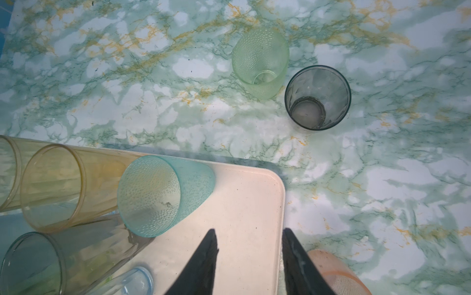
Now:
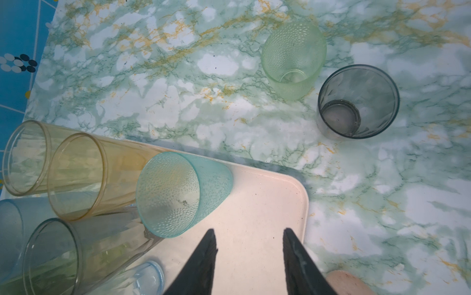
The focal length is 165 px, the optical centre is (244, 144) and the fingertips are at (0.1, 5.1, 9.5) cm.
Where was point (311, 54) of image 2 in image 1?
[278, 56]
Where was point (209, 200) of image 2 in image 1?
[191, 198]
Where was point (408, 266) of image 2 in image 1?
[371, 237]
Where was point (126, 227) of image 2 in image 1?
[110, 234]
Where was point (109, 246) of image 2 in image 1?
[92, 254]
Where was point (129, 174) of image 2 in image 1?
[109, 181]
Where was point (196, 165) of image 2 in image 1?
[175, 166]
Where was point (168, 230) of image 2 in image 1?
[152, 230]
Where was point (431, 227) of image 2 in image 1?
[387, 202]
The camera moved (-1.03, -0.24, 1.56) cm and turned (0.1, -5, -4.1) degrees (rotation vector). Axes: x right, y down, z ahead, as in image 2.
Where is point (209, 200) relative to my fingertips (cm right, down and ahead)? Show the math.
Same point in image 1: (191, 198)
Lens distortion: small
Without the rotation = (191, 198) rotated by (-0.1, 5, 4.1) degrees = (203, 194)
Shift in x = 203 - 209 = -6 px, too small to triangulate
Estimated depth ≈ 17.7 cm
Right of the camera ≈ -3.7 cm
Down from the camera ≈ 5.7 cm
From the fingertips = (right, down, depth) - fingertips = (-3.7, 5.7, 17.7) - (0.1, 5.1, 9.5) = (-3.8, 0.6, 8.2) cm
Between the fingers? no
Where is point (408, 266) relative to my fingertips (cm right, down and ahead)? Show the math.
Same point in image 1: (371, 237)
Lens distortion: small
Without the rotation = (371, 237) rotated by (-0.1, 5, 4.1) degrees = (388, 254)
Shift in x = 388 - 408 = -20 px
Pixels from centre = 388 - 244 = 144 px
Depth = (focal length * move right - pixels from centre * move ahead) / shift = (165 * (-1.03) - 144 * 1.56) / (-20) = (-169.95 - 224.64) / (-20) = -394.59 / (-20) = 19.7 cm
Right of the camera ≈ 19.6 cm
Down from the camera ≈ 13.7 cm
From the fingertips = (right, down, depth) - fingertips = (19.6, 13.7, 19.7) - (0.1, 5.1, 9.5) = (19.5, 8.6, 10.2) cm
Between the fingers? no
